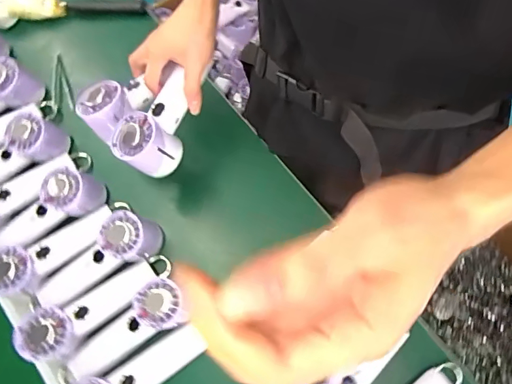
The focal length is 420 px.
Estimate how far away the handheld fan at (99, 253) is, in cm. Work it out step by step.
Opposite edges: (35, 296), (159, 226)
True size ≈ 19.1 cm
Size in pixels = √((159 − 35)² + (296 − 226)²) = 142 px
Depth = focal length × true size / size in pixels = 420 × 19.1 / 142 = 56.5 cm
